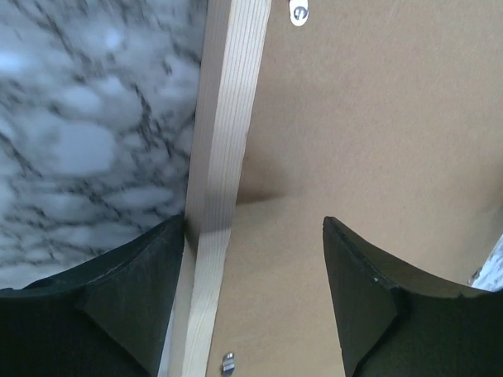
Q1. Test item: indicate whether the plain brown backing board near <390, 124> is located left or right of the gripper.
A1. Right

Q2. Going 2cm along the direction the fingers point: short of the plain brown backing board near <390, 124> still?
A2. Yes

